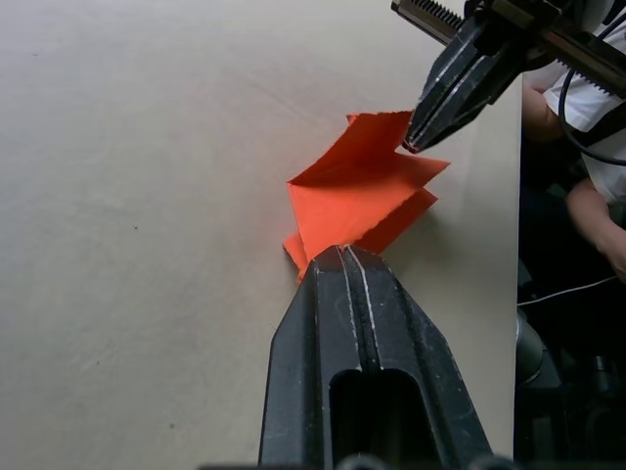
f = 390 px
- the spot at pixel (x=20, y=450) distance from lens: 9.8 centimeters
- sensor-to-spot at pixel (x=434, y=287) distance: 19.5 centimeters
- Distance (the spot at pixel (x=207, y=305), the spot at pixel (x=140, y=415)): 4.1 centimeters
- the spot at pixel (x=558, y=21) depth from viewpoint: 15.8 centimeters
